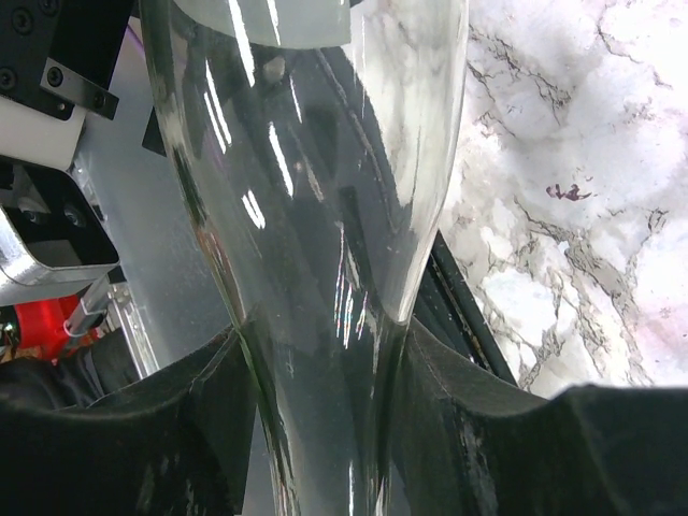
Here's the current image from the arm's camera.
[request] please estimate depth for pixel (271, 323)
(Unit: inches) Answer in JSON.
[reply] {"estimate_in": 4.2}
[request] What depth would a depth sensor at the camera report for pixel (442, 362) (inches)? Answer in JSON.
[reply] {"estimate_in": 3.6}
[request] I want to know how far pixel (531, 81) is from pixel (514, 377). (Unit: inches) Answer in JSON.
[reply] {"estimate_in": 8.0}
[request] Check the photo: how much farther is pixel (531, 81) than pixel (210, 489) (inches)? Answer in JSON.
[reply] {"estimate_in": 8.1}
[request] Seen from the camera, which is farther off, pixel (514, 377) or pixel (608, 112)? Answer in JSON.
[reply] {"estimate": "pixel (514, 377)"}
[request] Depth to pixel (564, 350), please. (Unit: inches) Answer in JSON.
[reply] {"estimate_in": 11.0}
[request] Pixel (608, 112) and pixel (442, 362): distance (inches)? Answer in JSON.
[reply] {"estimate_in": 9.1}
